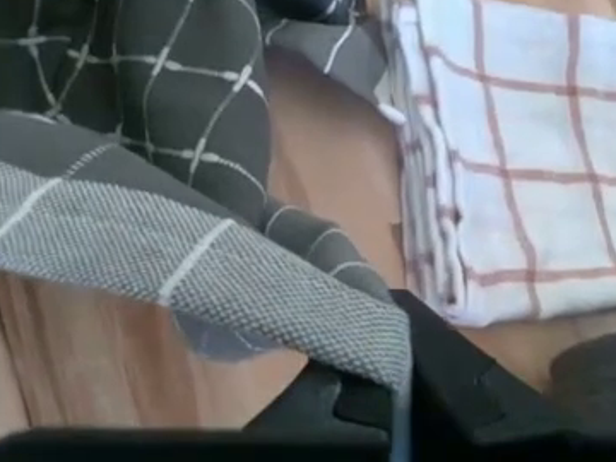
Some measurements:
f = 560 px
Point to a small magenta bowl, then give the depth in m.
I can't tell, because I don't see any small magenta bowl.
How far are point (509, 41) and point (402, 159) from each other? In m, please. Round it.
Straight line: 0.10 meters.
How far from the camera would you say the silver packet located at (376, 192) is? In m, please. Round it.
I'd need a view that shows the silver packet, and this one doesn't.
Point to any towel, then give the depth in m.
(302, 322), 0.08 meters
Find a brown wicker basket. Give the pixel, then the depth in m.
I can't find the brown wicker basket in this picture.
